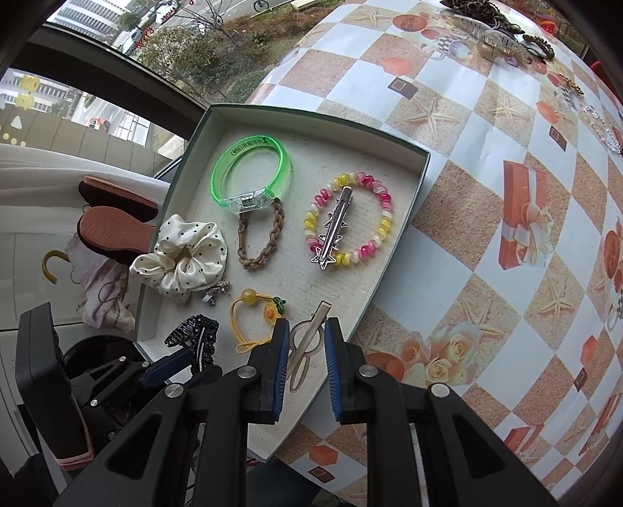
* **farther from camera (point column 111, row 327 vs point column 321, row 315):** point column 111, row 327
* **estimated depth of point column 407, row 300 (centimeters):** 16.9
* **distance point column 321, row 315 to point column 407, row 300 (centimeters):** 8.0
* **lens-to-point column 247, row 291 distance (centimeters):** 19.9
